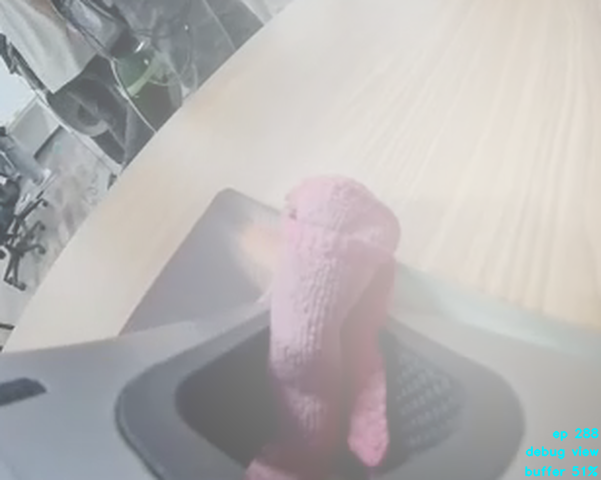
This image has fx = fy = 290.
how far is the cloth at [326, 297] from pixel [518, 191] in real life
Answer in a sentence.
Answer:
The distance is about 99mm.
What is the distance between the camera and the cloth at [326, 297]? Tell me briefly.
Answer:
78mm, roughly.
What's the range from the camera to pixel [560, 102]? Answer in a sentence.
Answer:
I'd say 110mm.
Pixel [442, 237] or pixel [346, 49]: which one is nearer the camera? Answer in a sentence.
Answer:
Pixel [442, 237] is nearer the lens.
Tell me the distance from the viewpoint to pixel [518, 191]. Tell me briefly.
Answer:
About 109mm.
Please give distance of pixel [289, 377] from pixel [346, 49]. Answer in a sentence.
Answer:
It comes to 236mm.
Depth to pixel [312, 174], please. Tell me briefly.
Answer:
Maybe 166mm.
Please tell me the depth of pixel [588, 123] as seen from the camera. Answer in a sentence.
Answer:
That's 99mm.
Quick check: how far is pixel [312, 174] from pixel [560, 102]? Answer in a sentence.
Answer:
The distance is about 146mm.
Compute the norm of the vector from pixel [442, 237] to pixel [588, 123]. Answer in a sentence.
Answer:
It comes to 99mm.
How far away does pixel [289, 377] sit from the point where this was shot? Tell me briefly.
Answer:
Roughly 82mm from the viewpoint.
